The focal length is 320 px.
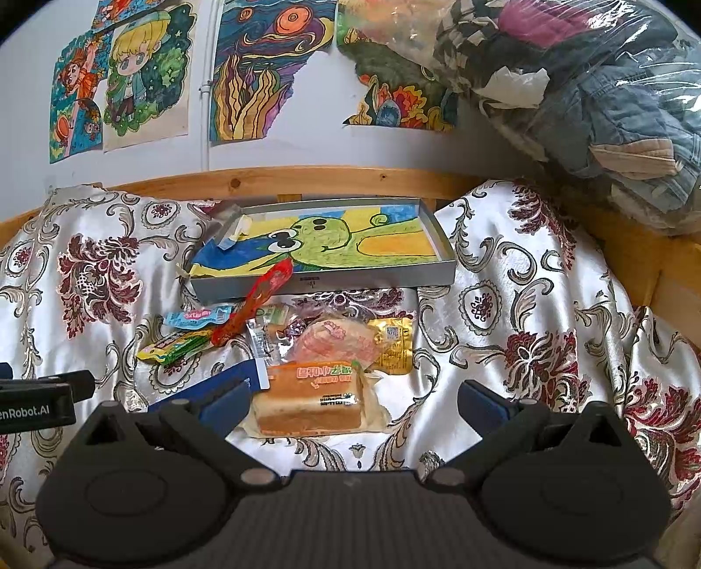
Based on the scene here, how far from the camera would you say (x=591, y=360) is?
0.241 m

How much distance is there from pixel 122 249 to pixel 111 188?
1.113 feet

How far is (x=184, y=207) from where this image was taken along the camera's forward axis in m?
0.496

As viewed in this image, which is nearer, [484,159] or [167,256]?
[167,256]

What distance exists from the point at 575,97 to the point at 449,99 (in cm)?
34.7

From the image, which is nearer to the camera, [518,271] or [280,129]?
[518,271]

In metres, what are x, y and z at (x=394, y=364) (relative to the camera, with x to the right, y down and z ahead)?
(0.040, 0.061, 0.323)

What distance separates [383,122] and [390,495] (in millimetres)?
673

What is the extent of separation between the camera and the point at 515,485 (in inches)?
1.88

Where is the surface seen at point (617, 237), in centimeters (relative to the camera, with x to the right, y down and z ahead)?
(41.2, -10.3, 37.6)

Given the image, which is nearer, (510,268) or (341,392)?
(341,392)

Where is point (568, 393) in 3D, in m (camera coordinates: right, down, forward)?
(0.165, 0.069, 0.204)

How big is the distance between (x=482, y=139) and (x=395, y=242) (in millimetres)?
348

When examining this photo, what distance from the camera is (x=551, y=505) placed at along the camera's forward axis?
0.040 metres

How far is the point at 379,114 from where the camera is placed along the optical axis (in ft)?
1.901

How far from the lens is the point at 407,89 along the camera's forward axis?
0.555 meters

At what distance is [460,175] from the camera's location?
0.575 metres

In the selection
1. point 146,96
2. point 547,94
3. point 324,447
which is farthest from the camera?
point 146,96

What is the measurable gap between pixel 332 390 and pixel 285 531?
0.735 ft

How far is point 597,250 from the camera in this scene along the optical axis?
38.3 cm

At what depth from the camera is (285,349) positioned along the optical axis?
0.318 meters

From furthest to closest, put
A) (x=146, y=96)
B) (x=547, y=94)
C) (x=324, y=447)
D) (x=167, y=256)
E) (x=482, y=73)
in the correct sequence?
(x=146, y=96) > (x=167, y=256) > (x=482, y=73) > (x=547, y=94) > (x=324, y=447)

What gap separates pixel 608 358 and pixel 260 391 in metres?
0.316
